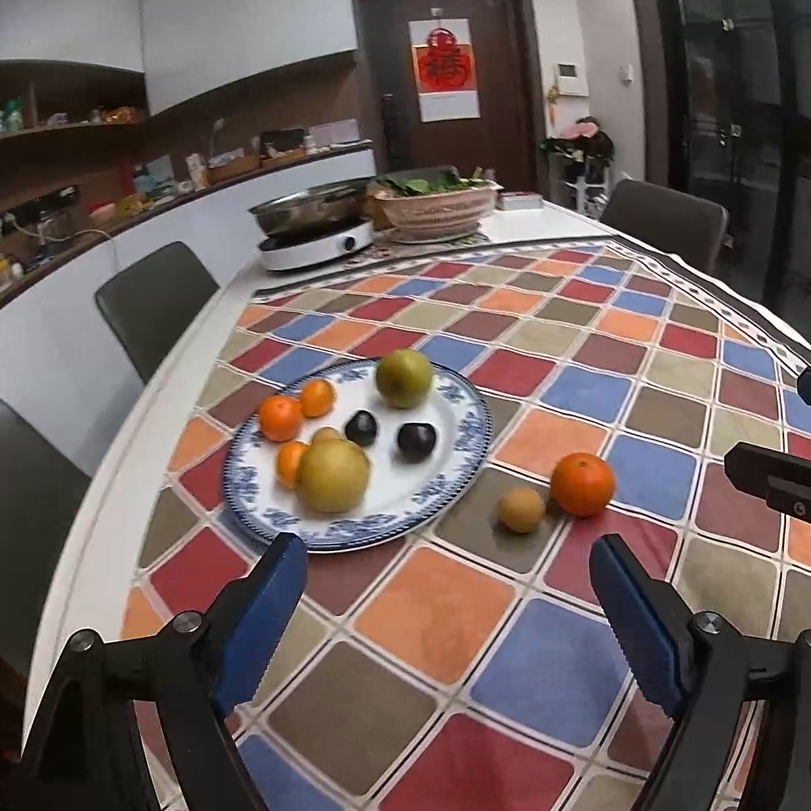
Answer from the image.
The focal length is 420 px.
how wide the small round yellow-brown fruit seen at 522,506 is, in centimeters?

About 2.7 cm across.

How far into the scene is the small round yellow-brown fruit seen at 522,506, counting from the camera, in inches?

9.2 in, roughly.

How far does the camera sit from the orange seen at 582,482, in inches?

I'd estimate 9.2 in.

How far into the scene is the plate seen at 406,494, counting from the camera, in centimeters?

The plate seen at 406,494 sits about 27.1 cm away.

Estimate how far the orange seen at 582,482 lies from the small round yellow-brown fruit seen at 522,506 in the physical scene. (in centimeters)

It comes to 3.8 cm.

